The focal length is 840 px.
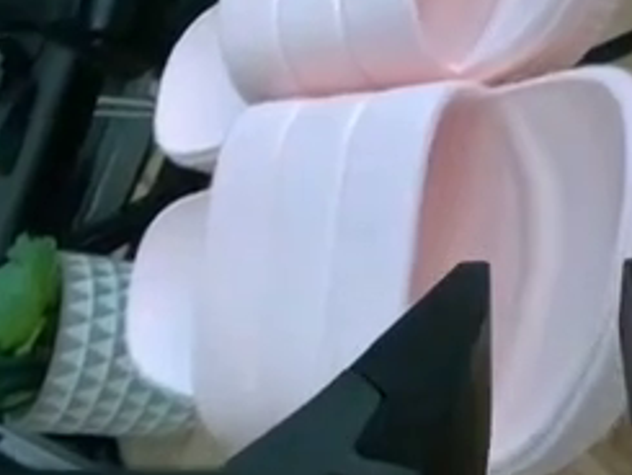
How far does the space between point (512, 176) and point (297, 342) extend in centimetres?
6.4

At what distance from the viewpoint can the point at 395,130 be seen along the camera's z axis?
194 mm

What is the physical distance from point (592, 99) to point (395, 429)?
0.417ft

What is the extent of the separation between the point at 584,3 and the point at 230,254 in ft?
0.359

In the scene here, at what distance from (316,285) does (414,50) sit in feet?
0.209

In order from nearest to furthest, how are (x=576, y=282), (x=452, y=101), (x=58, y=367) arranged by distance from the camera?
(x=576, y=282), (x=452, y=101), (x=58, y=367)

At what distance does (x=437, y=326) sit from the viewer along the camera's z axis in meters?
0.084

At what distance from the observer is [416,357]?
0.077 m

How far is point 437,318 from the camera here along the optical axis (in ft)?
0.283

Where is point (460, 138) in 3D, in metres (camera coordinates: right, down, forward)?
(0.034, -0.023, 0.195)

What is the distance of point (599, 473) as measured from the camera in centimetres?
36.5

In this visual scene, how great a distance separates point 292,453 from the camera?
6.3cm

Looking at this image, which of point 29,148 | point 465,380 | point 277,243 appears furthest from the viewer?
point 29,148

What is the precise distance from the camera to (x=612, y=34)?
16.06 inches

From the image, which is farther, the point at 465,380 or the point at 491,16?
the point at 491,16

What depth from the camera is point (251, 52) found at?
247mm

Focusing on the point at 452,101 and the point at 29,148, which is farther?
the point at 29,148

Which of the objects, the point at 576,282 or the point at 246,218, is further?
the point at 246,218

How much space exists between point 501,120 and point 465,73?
0.019 m

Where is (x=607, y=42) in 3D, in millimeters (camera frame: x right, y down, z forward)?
(150, -100, 407)

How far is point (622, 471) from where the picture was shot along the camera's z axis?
0.354 metres

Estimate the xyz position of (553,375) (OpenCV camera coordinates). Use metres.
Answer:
(0.049, 0.029, 0.171)

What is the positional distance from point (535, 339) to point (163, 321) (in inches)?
6.84
